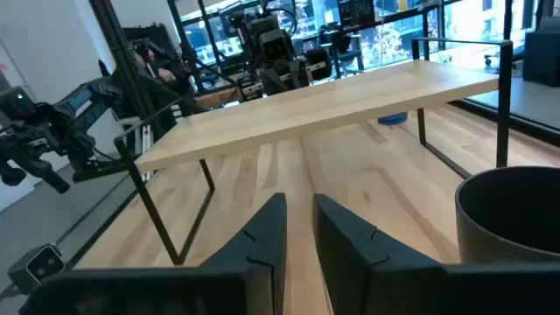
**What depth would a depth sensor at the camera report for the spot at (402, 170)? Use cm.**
44.4cm

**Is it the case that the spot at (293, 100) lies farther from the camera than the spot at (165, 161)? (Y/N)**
Y

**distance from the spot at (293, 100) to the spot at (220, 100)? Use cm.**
139.6cm

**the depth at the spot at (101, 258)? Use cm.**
42.9cm

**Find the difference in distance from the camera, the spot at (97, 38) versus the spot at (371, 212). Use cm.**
299.2cm

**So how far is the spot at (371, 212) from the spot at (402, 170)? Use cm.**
11.6cm

